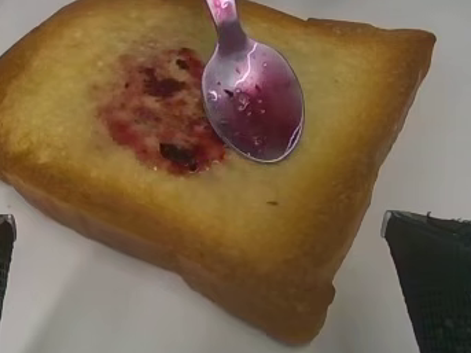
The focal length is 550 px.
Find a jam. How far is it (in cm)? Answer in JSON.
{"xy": [151, 113], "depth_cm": 16.9}
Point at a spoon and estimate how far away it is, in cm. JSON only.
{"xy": [253, 92], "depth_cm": 15.8}
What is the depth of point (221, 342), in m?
0.139
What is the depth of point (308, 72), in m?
0.171
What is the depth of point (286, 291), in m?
0.126
